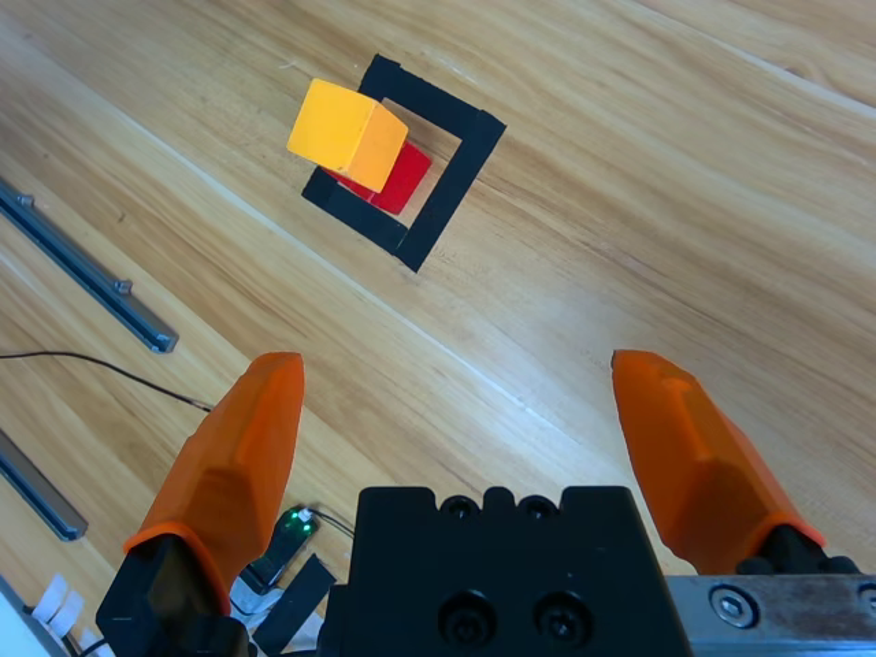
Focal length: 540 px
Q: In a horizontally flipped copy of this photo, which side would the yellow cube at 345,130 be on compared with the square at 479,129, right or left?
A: right
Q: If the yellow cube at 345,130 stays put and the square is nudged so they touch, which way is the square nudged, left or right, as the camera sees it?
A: left
